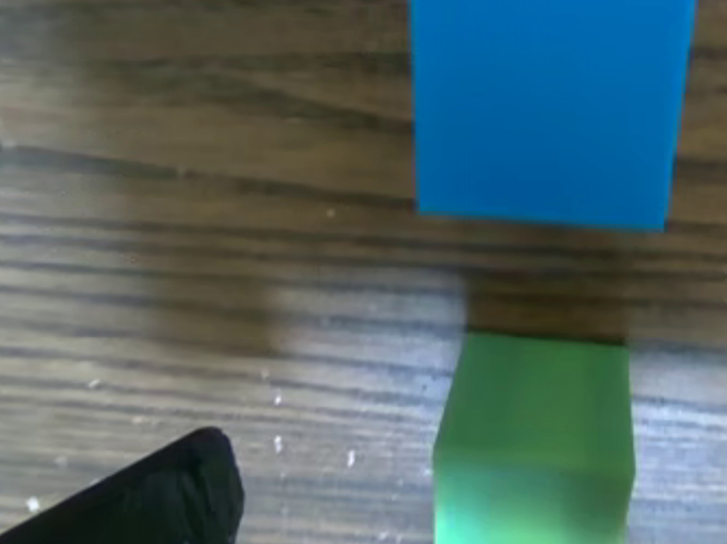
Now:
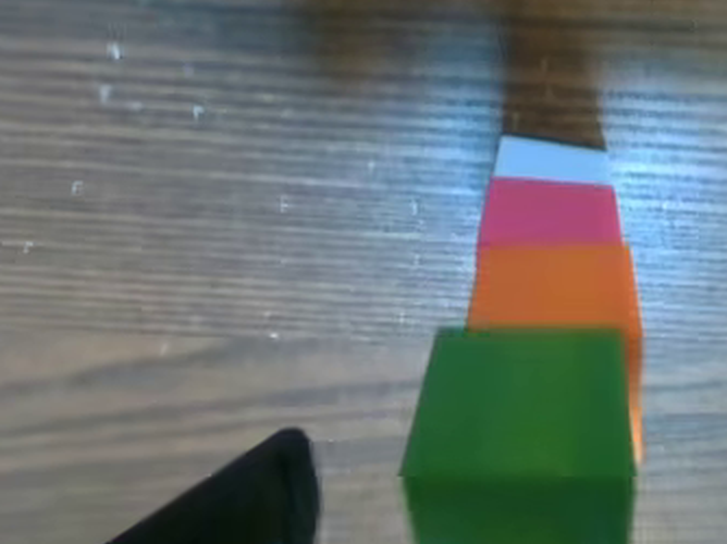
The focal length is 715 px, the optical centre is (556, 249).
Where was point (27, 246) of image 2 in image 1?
out of view
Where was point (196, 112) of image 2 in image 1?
out of view
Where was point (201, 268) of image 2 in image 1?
out of view
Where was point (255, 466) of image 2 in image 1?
on the gripper
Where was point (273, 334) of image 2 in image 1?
out of view
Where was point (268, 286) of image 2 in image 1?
out of view
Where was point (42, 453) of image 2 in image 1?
out of view
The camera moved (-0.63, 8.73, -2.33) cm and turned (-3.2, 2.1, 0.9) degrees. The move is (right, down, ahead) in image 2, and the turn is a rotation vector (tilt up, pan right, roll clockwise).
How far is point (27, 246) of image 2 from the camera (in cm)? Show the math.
Match in image 1: out of view, so can't triangulate
Estimated depth ≈ 18.3 cm
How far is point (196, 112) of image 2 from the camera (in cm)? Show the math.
Match in image 1: out of view, so can't triangulate
Estimated depth ≈ 16.5 cm
